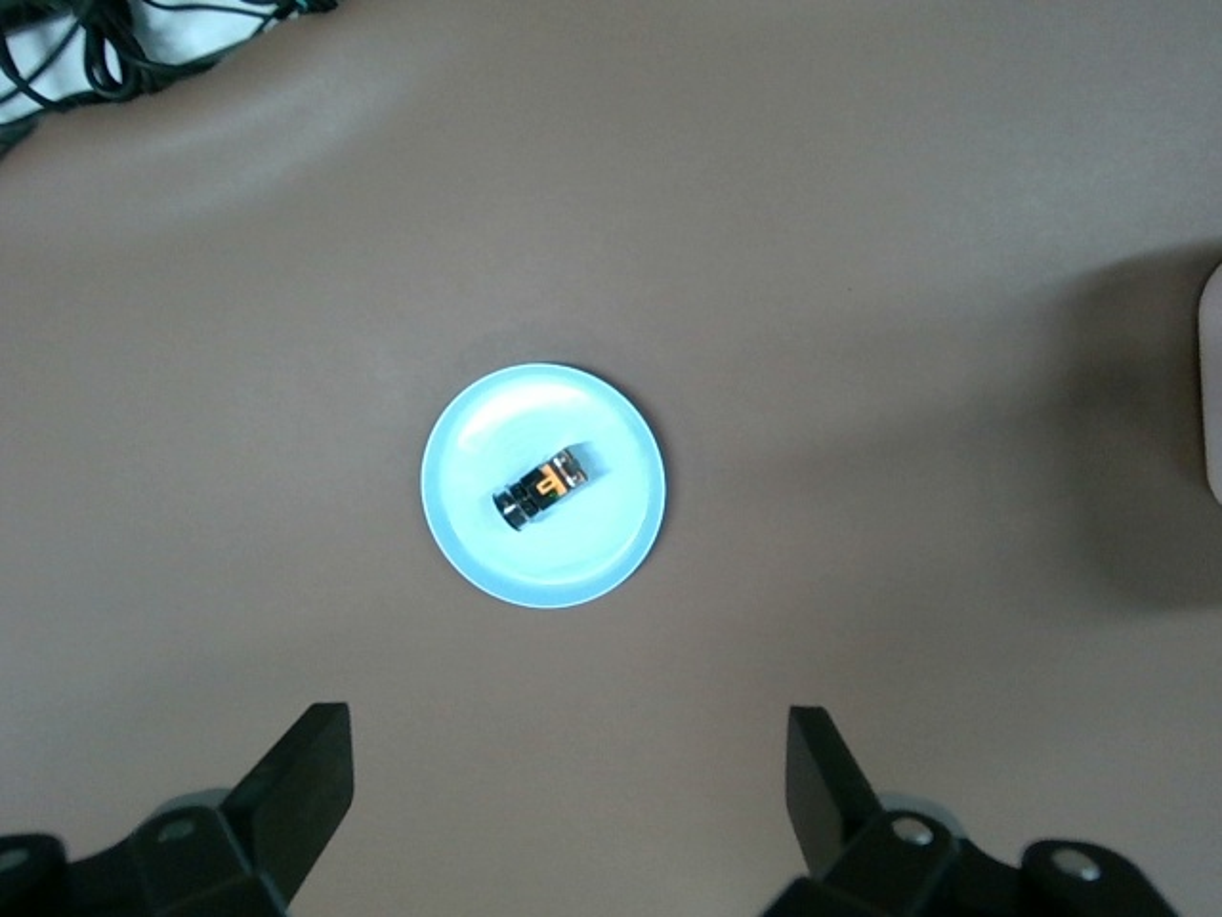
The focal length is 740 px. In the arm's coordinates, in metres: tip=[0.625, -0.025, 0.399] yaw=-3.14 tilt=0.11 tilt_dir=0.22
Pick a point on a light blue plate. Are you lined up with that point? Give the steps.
Light blue plate: at (520, 415)
Where the gripper would land: (661, 491)
Offset right in the picture ≈ -0.106 m
Offset up in the picture ≈ 0.057 m
Picture right, in the arm's axes = (cos(yaw), sin(yaw)) = (cos(-3.14), sin(-3.14)) = (-1.000, -0.002)
Picture up, in the arm's axes = (-sin(yaw), cos(yaw)) = (0.002, -1.000)
Move = offset right × picture right + offset up × picture up = -0.106 × (-1.000, -0.002) + 0.057 × (0.002, -1.000) = (0.106, -0.057) m
New position = tip + move = (0.625, -0.025) + (0.106, -0.057) = (0.731, -0.082) m
Length of the move = √(0.106² + (-0.057)²) = 0.120 m
Lined up (within 0.02 m)? 0.120 ≥ 0.02, so no
